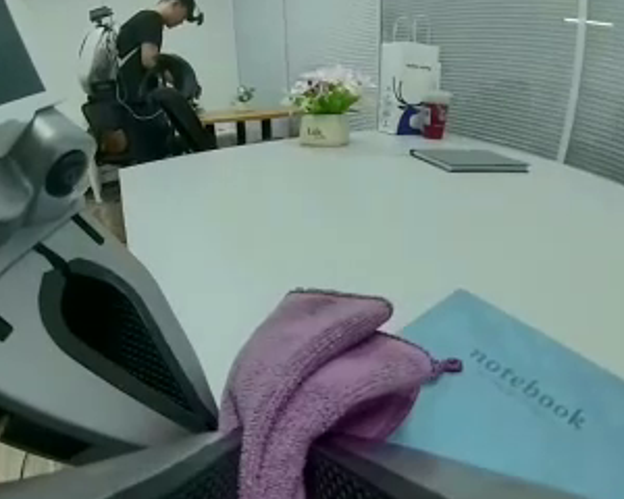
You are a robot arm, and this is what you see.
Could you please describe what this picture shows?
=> A gripper holds a purple cloth over a white table with a blue notebook, a grey notebook, a potted flower arrangement, a white paper bag and a red cup, while a person in dark clothing sits in the background.
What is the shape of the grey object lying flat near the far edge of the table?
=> It is flat and rectangular.
Tell me the distance from the viewpoint to the purple cloth at <302, 406>. Use inches. No need to be exact. Use a full sentence.
=> The purple cloth at <302, 406> sits 4 in from the camera.
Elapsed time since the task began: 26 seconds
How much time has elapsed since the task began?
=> 26 seconds
If I drew a straight line from the spot at pixel <437, 377> to the spot at pixel <246, 483>, how long would it be? Use inches. No need to be exact. Use a full sentence.
=> The direct distance between the spot at pixel <437, 377> and the spot at pixel <246, 483> works out to 5 in.
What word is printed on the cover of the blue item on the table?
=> The word "notebook" is printed on its cover.
Please tell me the depth of the spot at pixel <417, 40> as seen from the camera. Use inches. No need to be exact. Use a full sentence.
=> Relative to the camera, the spot at pixel <417, 40> sits at a depth of 60 in.
